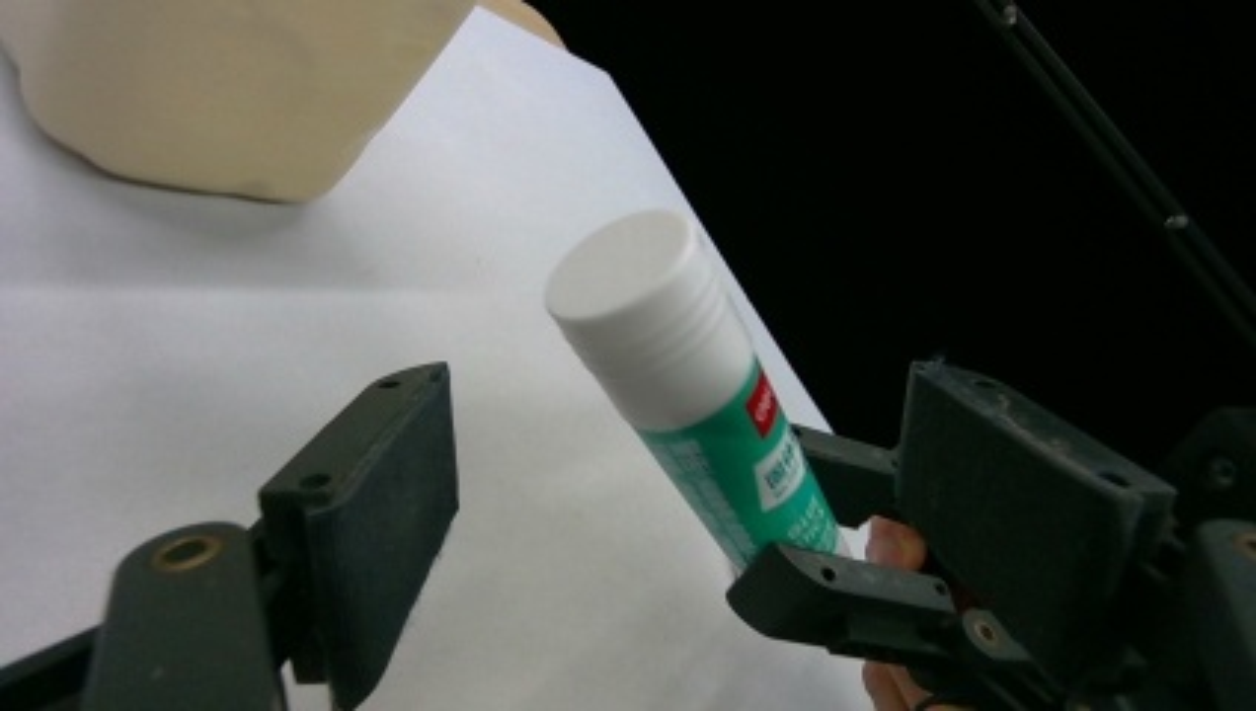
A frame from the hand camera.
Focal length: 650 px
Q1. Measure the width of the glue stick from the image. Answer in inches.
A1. 0.9 in.

